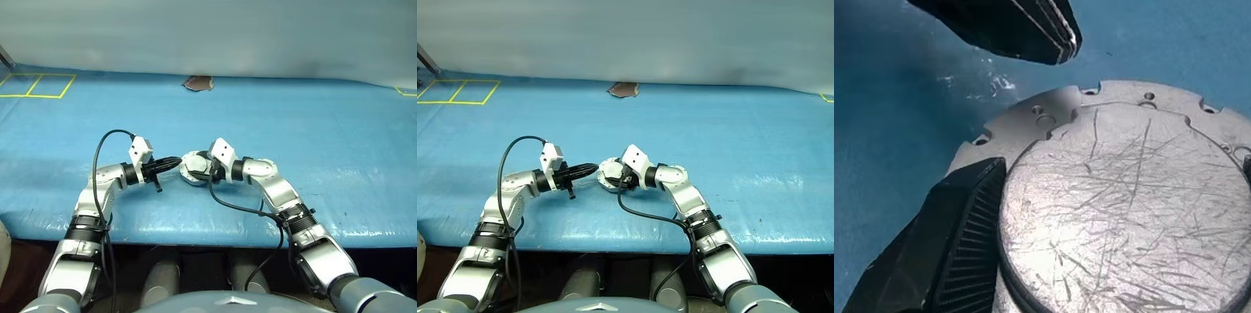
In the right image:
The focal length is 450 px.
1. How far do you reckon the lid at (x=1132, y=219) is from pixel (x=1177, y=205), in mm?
10 millimeters
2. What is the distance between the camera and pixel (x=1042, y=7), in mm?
102 millimeters
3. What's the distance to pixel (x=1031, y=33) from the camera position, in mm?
103 millimeters
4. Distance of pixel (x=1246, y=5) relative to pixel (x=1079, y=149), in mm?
165 millimeters
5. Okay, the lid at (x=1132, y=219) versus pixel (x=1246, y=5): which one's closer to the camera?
the lid at (x=1132, y=219)
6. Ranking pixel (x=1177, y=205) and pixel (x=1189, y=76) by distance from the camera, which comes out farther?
pixel (x=1189, y=76)
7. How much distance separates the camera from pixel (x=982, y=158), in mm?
108 millimeters
